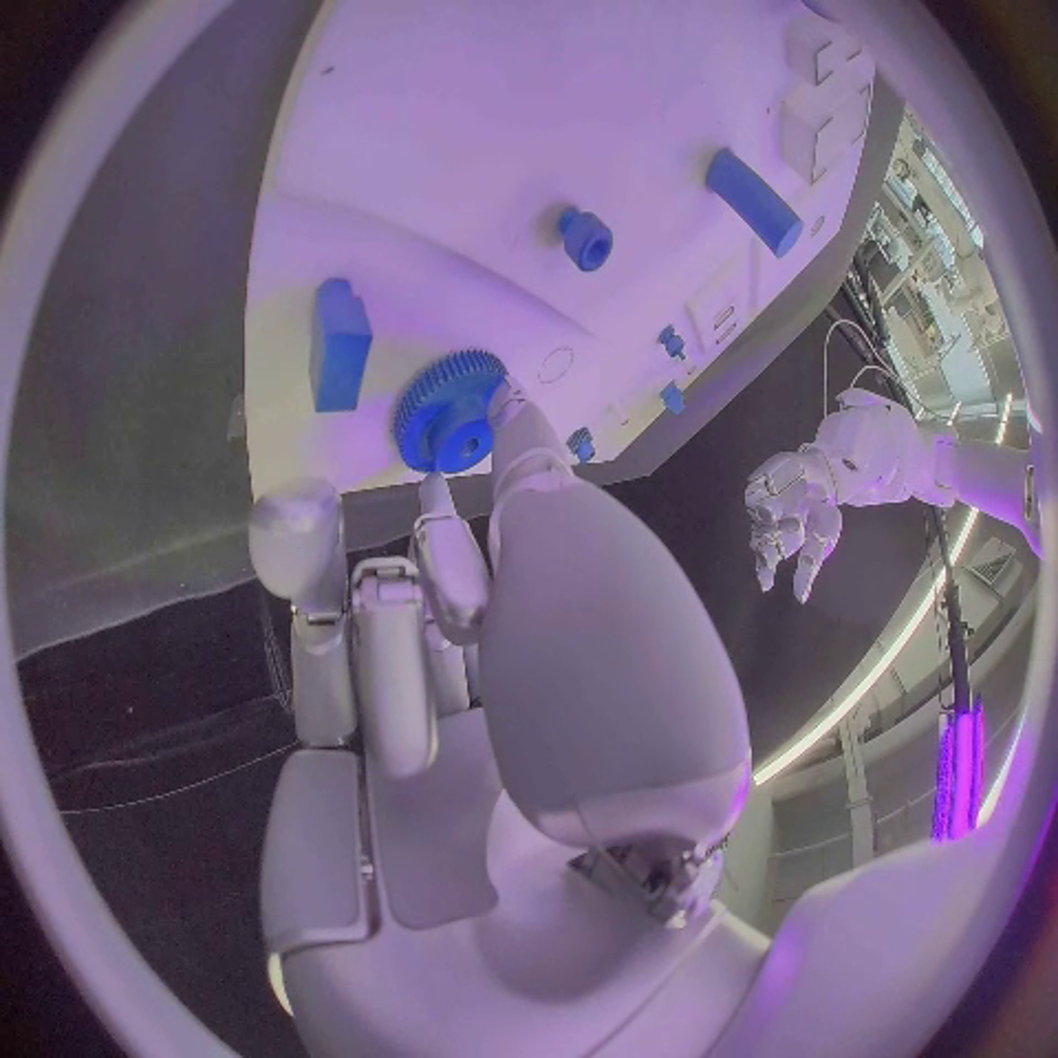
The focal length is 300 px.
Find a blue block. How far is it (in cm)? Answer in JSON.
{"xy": [340, 320], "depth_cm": 5.8}
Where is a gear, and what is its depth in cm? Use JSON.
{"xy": [441, 419], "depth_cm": 11.7}
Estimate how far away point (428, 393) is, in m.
0.108
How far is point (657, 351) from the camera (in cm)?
20.3
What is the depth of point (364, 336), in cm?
6.0
